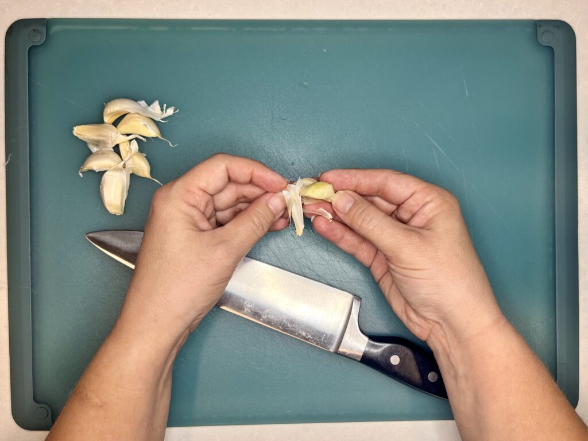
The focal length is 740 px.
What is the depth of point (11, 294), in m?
0.55
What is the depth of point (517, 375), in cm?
50.5
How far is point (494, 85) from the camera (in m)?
0.56
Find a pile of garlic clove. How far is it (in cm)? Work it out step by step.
Position in the image: (124, 144)
Edges: (104, 205), (137, 101)
Size in pixels = √((137 − 104)² + (205 − 101)²) = 109 px
True size ≈ 7.9 cm
Distance = focal length × true size / size in pixels = 740 × 7.9 / 109 = 53.6 cm
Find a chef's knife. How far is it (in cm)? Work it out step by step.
Position in the image: (303, 315)
Edges: (89, 233), (444, 386)
Size in pixels = √((444 − 89)² + (386 − 233)²) = 387 px
True size ≈ 28.3 cm
Distance = focal length × true size / size in pixels = 740 × 28.3 / 387 = 54.1 cm
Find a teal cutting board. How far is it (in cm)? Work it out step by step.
Position in the image: (295, 130)
Edges: (31, 225), (554, 147)
Size in pixels = √((554 − 31)² + (225 − 147)²) = 529 px
True size ≈ 39.8 cm
Distance = focal length × true size / size in pixels = 740 × 39.8 / 529 = 55.7 cm
